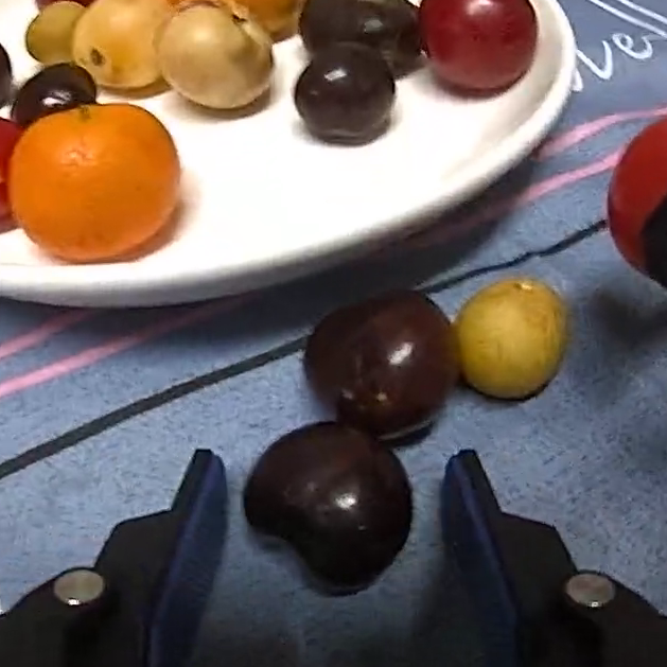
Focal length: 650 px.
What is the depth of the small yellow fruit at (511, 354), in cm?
14.0
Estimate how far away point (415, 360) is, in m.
0.12
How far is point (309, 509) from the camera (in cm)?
10.7
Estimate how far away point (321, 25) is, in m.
0.20
